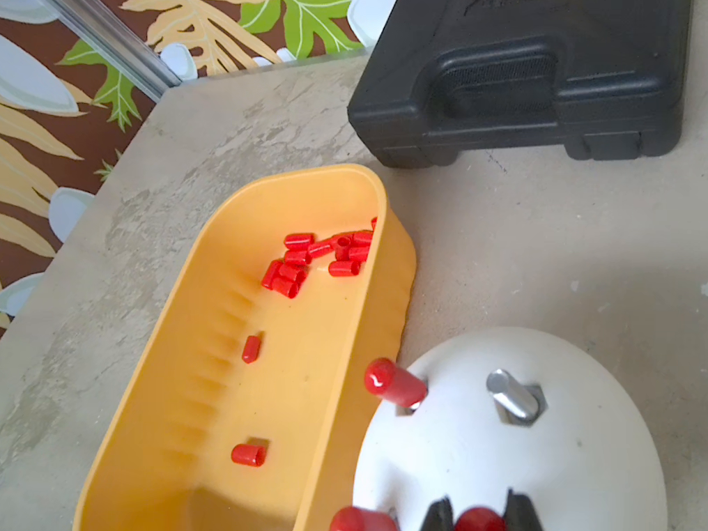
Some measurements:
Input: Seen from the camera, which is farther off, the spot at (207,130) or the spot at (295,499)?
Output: spot at (207,130)
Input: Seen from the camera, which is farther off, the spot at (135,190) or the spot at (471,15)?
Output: spot at (135,190)
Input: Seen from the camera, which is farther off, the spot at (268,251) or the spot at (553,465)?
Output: spot at (268,251)
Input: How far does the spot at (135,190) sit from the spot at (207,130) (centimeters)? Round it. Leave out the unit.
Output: 11
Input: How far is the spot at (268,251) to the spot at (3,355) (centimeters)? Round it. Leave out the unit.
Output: 37
